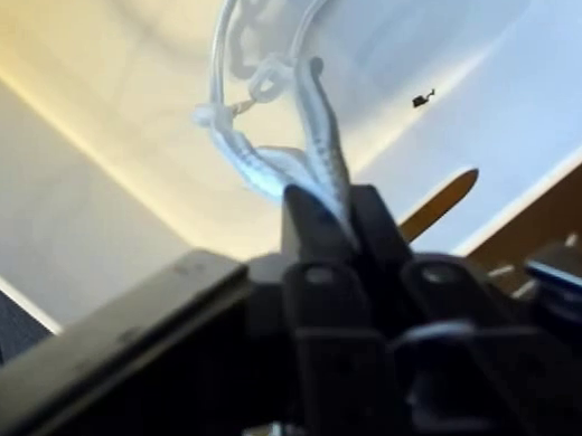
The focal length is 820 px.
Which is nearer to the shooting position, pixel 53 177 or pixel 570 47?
pixel 570 47

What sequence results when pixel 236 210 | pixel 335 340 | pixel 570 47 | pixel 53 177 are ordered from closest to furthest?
pixel 335 340, pixel 570 47, pixel 53 177, pixel 236 210

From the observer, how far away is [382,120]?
504mm

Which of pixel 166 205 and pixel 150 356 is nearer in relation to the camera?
pixel 150 356

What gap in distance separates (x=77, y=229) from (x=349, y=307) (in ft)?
1.207

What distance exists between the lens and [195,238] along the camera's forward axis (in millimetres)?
541

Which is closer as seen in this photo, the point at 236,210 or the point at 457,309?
the point at 457,309

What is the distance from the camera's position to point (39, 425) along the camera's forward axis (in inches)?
3.66

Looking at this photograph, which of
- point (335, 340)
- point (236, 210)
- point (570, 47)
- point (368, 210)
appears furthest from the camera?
point (236, 210)

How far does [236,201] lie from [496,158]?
188 millimetres

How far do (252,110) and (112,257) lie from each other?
0.407 ft

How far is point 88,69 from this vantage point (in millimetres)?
503

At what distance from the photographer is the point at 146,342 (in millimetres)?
109

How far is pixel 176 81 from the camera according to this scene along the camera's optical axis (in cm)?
50.3

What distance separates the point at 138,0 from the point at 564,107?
0.254 meters

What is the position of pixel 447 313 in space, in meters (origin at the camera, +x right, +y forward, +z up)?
(0.022, 0.123, -0.014)

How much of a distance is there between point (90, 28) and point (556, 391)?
0.446 m

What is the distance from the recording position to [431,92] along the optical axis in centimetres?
49.7

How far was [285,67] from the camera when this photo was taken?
1.615ft

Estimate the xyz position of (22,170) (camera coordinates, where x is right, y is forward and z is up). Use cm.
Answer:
(-15.5, 46.1, 2.7)

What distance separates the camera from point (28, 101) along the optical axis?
511mm

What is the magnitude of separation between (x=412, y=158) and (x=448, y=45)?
73 millimetres

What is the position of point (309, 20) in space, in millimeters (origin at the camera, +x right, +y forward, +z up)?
(11, 484, 117)
